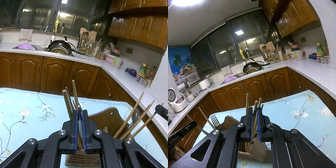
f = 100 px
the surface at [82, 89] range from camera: 50 inches.
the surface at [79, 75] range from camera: 46 inches.
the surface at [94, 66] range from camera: 46 inches.
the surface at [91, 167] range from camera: 8 inches.
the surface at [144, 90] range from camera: 36 inches.
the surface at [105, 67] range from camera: 46 inches.
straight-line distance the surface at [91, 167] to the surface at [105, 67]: 42 inches.
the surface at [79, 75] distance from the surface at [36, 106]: 33 inches.
